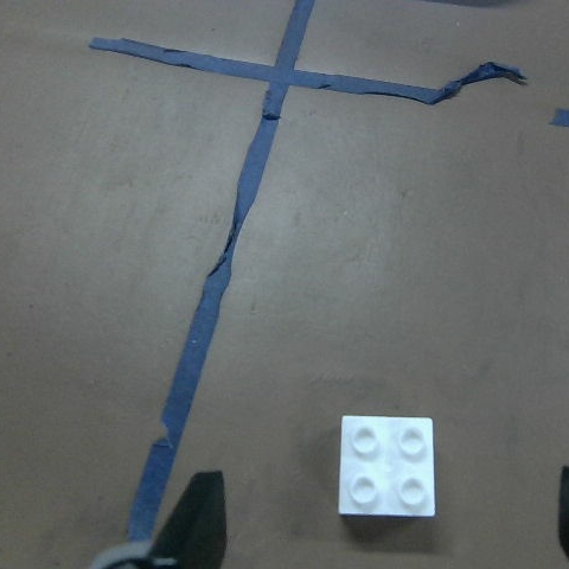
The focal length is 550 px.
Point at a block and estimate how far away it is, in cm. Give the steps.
Pixel: (387, 451)
Opposite edges: (387, 417), (387, 515)
Size in pixels = 515 - 417 = 98 px
Physical size ≈ 3.1 cm
Depth = focal length * physical size / size in pixels = 550 * 3.1 / 98 = 17.4 cm
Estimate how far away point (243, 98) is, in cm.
27.0
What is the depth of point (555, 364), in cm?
22.0
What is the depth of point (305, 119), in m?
0.266
